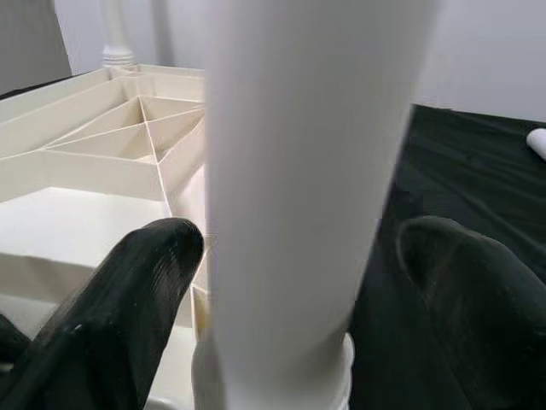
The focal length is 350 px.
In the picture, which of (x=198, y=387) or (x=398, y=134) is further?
(x=198, y=387)

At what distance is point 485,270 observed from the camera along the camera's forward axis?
0.222 ft

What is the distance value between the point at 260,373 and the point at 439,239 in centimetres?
5.3

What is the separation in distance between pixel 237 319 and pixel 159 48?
66.1 centimetres

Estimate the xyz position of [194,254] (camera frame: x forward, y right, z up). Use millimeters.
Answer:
(90, -20, -14)

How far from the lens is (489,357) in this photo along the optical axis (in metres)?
0.065

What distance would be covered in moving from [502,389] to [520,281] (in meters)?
0.020

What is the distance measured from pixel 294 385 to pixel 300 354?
10 mm

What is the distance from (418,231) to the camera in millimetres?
91

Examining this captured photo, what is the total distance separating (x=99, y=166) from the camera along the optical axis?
0.962ft

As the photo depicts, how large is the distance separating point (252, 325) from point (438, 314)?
0.044 metres

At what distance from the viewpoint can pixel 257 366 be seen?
0.080 meters

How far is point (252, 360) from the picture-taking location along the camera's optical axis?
0.079 meters

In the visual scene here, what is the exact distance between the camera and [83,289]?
0.208 feet

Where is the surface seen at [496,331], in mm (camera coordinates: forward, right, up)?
(63, 41, -24)

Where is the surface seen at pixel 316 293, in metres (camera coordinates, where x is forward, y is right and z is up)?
(0.070, 0.009, -0.018)

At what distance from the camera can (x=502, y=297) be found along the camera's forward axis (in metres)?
0.064

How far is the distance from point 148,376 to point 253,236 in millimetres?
34

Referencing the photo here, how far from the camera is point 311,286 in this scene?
0.068m
